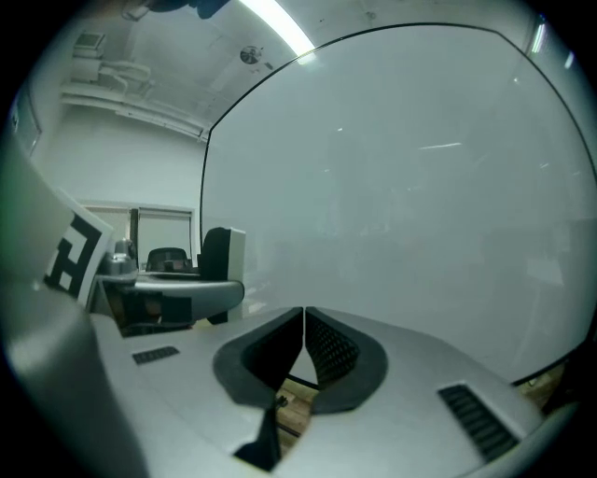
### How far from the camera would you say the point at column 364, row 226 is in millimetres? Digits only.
181

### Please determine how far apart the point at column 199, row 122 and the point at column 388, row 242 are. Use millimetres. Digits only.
2275

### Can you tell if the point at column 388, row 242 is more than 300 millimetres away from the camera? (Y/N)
N.

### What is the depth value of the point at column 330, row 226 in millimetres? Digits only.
205

